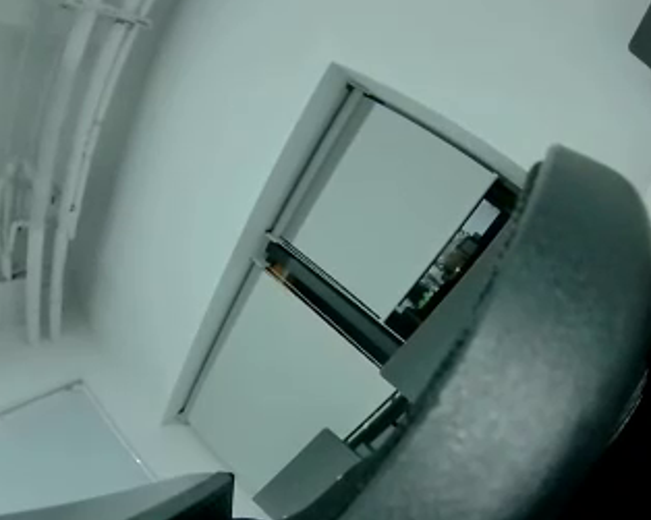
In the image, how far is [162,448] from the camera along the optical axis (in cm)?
154.1

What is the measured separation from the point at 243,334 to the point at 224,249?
0.448 metres

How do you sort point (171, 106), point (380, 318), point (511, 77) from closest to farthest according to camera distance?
point (511, 77), point (380, 318), point (171, 106)

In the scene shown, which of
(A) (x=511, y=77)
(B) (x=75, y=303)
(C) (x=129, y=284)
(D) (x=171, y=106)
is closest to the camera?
(A) (x=511, y=77)

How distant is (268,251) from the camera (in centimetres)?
143.7

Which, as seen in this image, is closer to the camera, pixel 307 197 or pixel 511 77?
pixel 511 77

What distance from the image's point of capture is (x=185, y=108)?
132.6 cm

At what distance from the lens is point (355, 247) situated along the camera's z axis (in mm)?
1244

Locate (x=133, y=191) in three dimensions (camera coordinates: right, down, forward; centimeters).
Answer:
(-102.1, -40.5, 153.9)

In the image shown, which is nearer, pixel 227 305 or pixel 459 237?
pixel 459 237

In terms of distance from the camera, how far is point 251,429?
150.2 centimetres

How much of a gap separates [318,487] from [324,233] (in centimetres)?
109.6

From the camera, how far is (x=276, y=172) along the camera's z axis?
1186 mm

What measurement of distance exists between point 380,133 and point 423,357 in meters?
0.814

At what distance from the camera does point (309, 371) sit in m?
1.322

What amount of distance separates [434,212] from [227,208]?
80.2 centimetres

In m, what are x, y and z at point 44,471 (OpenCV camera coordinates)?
(-1.518, 1.069, 1.046)

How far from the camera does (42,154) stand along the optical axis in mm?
1180

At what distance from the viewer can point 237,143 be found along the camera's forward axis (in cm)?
121.7

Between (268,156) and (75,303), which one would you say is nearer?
(268,156)

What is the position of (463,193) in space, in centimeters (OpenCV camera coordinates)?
(47.5, -23.9, 106.8)

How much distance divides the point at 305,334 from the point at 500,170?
3.175 feet

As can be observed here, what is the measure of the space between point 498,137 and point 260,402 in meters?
1.496
